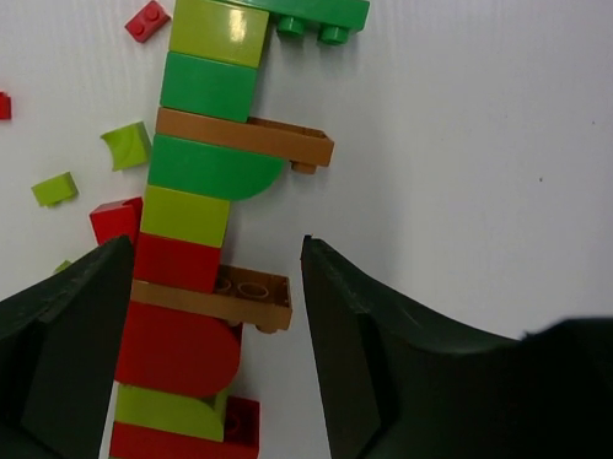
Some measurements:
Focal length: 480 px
**Question:** On which side should I place a label so it sits over the green curved brick at [187, 166], right or left?
**Answer:** left

**Question:** If the camera image is displayed rotated a half-turn, which side, left or right, would the green curved brick at [187, 166] be on relative to the long green brick at [301, 6]?
**Answer:** right

